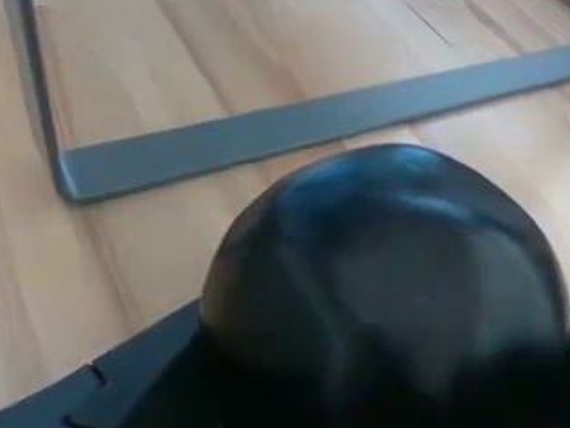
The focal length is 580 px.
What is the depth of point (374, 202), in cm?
7.9
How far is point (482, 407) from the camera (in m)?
0.077
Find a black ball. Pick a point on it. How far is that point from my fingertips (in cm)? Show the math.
Where the fingertips would meet: pixel (385, 316), depth ≈ 10.9 cm
Black ball: pixel (387, 331), depth ≈ 7.5 cm
Ahead = object depth − fingertip depth = 7.5 − 10.9 = -3.4 cm
Right of the fingertips ≈ -0.3 cm
Down from the fingertips ≈ -0.4 cm
Distance = √(ahead² + right² + down²) = √((-3.4)² + (-0.3)² + (-0.4)²) = 3.4 cm
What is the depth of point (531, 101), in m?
0.188
